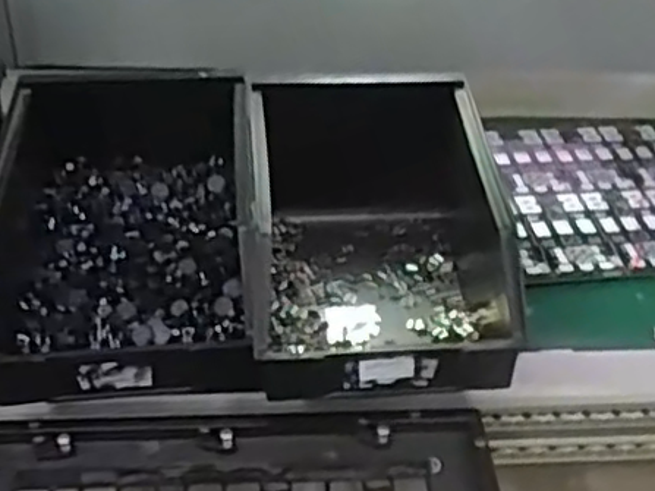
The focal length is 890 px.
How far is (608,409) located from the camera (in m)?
0.569

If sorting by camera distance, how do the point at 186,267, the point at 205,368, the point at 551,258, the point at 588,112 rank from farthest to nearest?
1. the point at 588,112
2. the point at 551,258
3. the point at 186,267
4. the point at 205,368

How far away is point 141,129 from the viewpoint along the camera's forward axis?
2.202ft

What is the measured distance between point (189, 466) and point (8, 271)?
0.183 m

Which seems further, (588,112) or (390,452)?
(588,112)

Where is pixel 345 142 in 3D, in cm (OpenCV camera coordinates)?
(1.4, -7.9, 68.5)

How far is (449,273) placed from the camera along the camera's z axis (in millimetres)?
667

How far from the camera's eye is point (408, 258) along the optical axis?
0.685 meters

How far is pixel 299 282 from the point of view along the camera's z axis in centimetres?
65.1

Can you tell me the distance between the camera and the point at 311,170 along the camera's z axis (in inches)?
27.42

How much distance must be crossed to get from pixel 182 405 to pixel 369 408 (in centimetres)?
11.6

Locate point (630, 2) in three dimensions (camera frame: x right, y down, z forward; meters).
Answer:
(0.256, -0.205, 0.733)

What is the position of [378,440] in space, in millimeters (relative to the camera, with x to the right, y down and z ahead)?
(31, 117, 535)

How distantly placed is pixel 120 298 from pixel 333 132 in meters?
0.203

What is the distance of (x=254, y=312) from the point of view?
0.502 meters

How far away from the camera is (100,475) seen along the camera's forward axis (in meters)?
0.518

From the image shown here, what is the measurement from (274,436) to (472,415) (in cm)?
12.3

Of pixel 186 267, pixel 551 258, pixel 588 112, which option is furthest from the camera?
pixel 588 112

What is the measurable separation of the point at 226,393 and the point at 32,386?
11.6 cm

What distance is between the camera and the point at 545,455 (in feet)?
1.914

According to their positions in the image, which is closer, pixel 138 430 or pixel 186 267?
pixel 138 430

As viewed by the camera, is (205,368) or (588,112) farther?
(588,112)

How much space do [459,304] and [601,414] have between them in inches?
4.97
